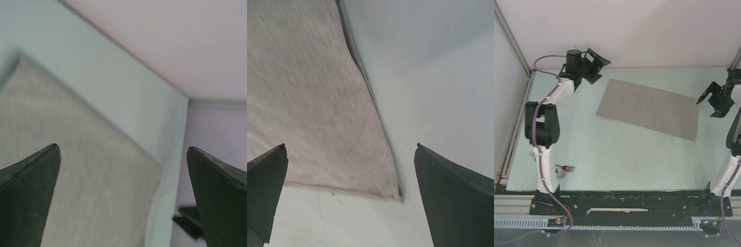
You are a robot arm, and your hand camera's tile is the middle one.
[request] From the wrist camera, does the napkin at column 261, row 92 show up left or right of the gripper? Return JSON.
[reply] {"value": "left"}
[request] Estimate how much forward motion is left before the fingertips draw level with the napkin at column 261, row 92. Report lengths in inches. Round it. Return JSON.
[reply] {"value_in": 4}
